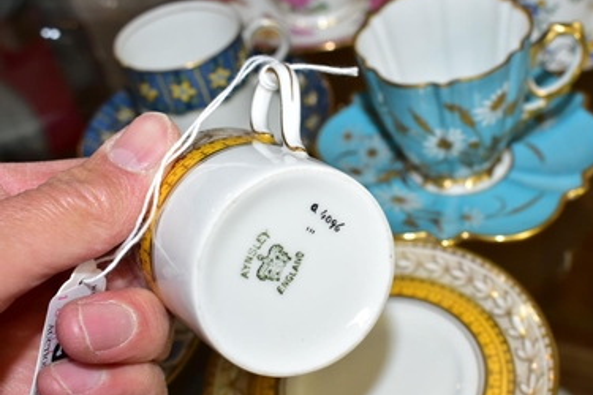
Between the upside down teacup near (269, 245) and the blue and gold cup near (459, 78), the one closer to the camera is the upside down teacup.
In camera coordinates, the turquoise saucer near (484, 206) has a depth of 17.7 inches.
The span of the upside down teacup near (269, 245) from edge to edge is 2.6 inches.
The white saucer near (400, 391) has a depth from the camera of 16.1 inches.
